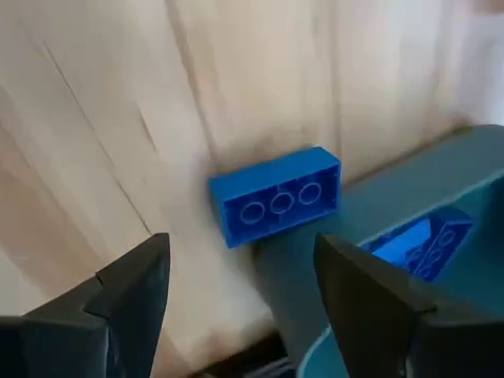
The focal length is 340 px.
Input: Rotate the picture 90 degrees clockwise: which edge, bottom or top, is the teal bin at [436, 180] now closer to?
Output: bottom
Input: Is there more horizontal room between the teal bin at [436, 180] and the left edge of the photo than between it and the right edge?
Output: yes
